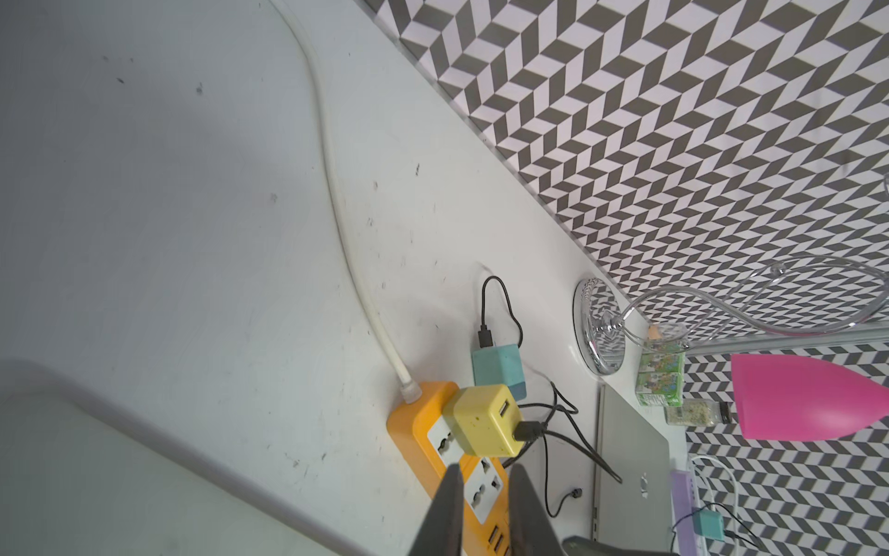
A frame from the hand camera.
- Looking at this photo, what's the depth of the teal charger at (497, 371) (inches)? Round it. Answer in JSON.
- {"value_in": 11}
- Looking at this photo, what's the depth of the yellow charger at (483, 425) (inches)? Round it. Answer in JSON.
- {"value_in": 8}
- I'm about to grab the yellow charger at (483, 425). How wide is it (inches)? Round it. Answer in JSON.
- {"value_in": 2}
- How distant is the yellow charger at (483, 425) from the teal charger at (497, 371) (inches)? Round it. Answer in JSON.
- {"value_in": 3}
